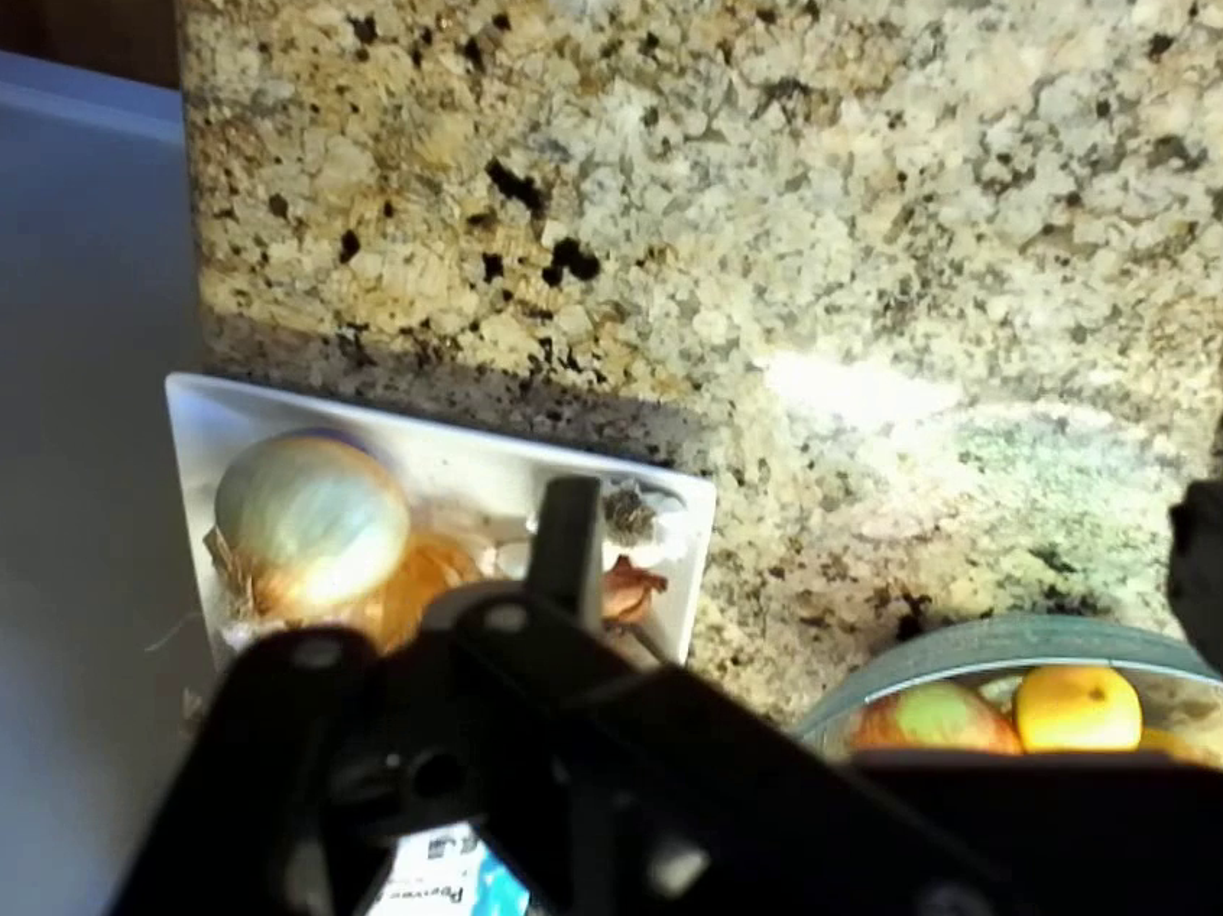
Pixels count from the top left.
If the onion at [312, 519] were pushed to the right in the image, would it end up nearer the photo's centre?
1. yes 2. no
1.
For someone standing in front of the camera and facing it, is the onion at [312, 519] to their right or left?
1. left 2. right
2.
